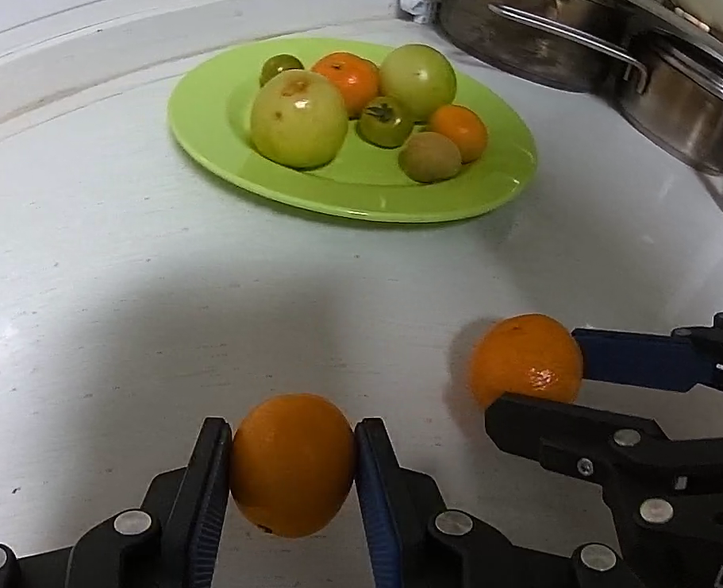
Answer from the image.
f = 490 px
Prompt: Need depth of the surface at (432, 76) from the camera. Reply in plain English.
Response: The depth at the surface at (432, 76) is 10.5 inches.

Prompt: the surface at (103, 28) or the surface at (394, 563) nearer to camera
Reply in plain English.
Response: In the depth comparison of the surface at (103, 28) and the surface at (394, 563), the closer one is the surface at (394, 563).

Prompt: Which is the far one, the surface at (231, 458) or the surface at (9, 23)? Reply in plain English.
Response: From the camera's viewpoint, the farther of the surface at (231, 458) and the surface at (9, 23) is the surface at (9, 23).

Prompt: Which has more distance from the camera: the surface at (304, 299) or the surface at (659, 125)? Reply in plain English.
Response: Of the pair the surface at (659, 125) and the surface at (304, 299), the one farther out is the surface at (659, 125).

